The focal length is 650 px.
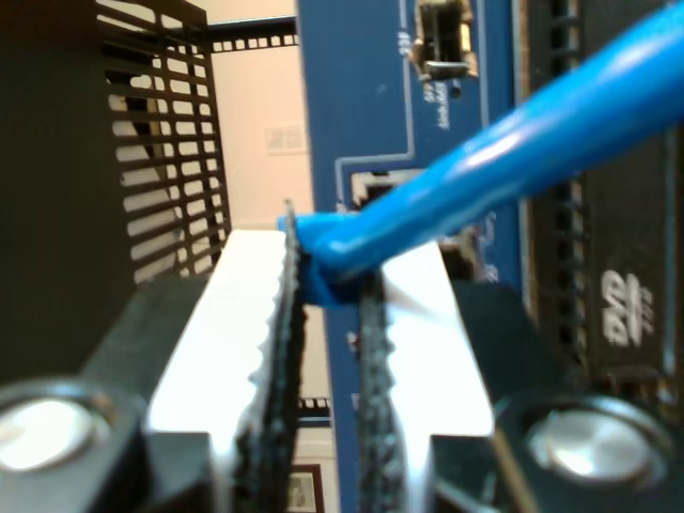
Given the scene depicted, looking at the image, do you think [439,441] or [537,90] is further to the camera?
[537,90]

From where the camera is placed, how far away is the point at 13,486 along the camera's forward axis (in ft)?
0.177

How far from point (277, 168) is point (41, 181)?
0.353m

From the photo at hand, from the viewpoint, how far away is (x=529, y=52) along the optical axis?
137 millimetres

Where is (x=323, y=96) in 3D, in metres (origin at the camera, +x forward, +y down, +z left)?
(0.151, -0.037, 0.006)

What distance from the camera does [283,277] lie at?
96 millimetres

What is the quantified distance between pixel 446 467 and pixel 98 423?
0.033 m

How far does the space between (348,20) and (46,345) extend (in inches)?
10.52

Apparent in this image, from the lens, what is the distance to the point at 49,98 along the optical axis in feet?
1.145

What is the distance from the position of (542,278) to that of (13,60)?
0.954 ft

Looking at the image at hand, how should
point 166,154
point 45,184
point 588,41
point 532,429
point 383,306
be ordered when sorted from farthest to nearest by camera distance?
1. point 166,154
2. point 45,184
3. point 588,41
4. point 383,306
5. point 532,429

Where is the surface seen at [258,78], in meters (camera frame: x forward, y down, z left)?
(0.654, -0.176, 0.092)

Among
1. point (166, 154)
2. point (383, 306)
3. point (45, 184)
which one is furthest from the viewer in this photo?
point (166, 154)

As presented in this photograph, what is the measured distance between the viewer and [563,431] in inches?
2.44

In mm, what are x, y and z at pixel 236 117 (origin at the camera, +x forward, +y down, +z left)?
(665, -140, 115)

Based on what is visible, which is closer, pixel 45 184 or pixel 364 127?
pixel 364 127

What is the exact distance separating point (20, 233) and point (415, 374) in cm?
30.1

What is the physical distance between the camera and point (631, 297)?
0.455 feet

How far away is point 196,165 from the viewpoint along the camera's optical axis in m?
0.578

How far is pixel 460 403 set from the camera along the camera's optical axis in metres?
0.071

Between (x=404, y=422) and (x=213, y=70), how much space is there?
637 mm

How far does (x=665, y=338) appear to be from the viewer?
13.9cm

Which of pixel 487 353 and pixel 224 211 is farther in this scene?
pixel 224 211
